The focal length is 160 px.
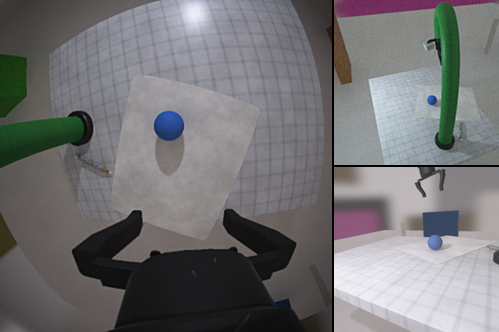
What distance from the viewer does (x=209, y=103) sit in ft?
0.943

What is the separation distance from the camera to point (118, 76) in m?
0.308

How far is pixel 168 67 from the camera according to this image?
0.929ft

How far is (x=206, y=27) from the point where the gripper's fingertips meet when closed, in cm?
36.0

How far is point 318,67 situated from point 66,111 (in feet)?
4.692

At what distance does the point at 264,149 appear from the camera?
290mm

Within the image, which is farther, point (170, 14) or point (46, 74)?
point (46, 74)

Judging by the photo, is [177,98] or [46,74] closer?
[177,98]

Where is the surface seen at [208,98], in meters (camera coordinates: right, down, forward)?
(0.084, -0.132, 0.285)

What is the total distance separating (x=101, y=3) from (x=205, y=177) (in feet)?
4.966

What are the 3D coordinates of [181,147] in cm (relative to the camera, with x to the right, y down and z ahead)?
(3.1, -3.8, 32.6)

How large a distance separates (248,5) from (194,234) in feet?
1.937

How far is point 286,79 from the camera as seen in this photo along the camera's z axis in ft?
0.764

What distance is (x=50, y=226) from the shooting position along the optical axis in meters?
1.577

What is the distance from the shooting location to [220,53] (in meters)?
0.251

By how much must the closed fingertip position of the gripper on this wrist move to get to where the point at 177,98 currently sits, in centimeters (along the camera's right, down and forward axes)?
(0.8, -18.0, 16.5)

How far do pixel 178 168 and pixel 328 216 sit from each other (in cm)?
157.2

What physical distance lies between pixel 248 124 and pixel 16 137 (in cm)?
40.7

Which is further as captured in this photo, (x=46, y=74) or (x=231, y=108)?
(x=46, y=74)

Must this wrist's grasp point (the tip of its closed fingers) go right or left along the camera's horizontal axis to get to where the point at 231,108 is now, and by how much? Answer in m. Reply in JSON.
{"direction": "right", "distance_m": 0.113}

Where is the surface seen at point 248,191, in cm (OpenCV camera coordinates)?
(18.7, 5.8, 32.3)

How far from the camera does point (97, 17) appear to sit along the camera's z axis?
0.765 meters

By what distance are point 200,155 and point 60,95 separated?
0.409 m

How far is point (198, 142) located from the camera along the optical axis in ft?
1.034
